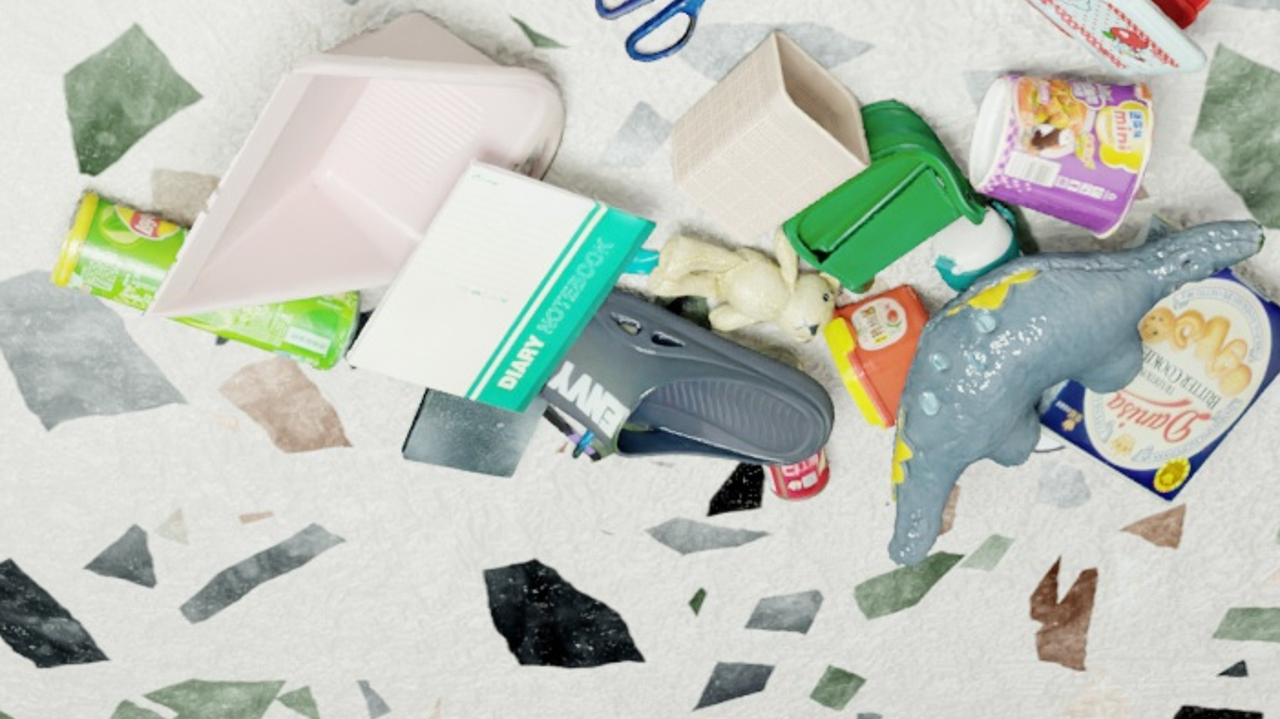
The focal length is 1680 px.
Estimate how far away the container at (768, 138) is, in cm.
116.6
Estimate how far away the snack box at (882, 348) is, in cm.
129.1
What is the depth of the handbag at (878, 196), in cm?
121.3
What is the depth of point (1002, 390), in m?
1.150
